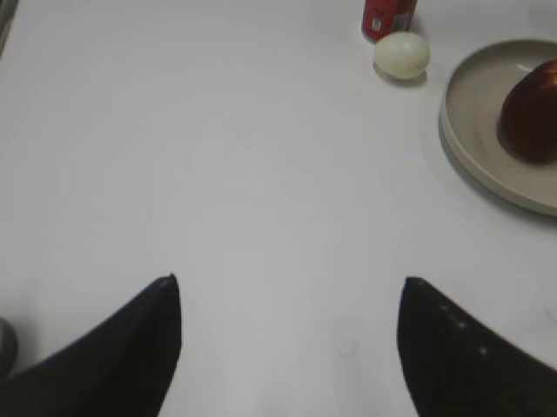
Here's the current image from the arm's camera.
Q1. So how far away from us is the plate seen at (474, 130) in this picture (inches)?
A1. 17.0 inches

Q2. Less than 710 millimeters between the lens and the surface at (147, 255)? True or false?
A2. true

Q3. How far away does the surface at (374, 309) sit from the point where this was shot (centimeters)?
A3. 35.3 centimeters

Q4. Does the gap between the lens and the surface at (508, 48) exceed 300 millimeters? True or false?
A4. true

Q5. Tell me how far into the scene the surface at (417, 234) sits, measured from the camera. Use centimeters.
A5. 38.7 centimeters

